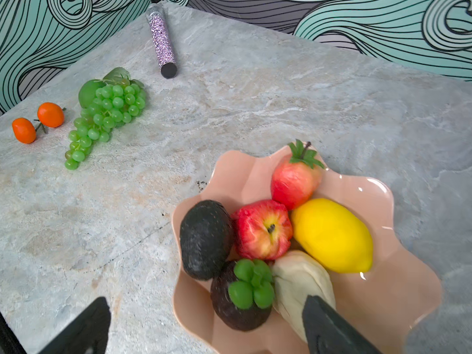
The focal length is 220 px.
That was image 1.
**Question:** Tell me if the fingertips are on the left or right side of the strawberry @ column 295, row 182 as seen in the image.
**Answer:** left

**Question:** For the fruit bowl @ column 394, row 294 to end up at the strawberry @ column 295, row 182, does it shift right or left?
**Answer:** left

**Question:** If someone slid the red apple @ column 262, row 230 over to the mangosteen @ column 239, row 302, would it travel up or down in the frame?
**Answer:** down

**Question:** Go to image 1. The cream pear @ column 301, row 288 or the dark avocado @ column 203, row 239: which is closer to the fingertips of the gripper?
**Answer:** dark avocado

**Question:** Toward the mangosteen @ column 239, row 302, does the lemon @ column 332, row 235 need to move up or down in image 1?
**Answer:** down

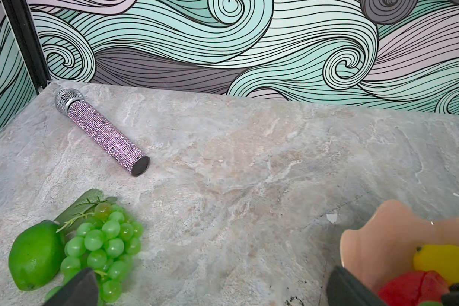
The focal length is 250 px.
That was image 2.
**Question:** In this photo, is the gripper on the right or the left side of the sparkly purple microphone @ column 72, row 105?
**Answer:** right

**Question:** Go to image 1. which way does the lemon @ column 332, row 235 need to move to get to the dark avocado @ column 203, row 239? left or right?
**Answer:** left

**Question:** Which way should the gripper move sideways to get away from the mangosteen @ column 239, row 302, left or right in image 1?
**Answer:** left

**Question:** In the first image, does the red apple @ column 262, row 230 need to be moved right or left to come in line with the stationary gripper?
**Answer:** left

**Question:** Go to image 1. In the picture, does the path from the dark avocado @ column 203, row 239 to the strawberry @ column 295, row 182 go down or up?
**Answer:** up

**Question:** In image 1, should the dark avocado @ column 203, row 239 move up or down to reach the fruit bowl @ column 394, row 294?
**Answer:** down

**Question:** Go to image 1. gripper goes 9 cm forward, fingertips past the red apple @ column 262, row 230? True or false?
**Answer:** False.

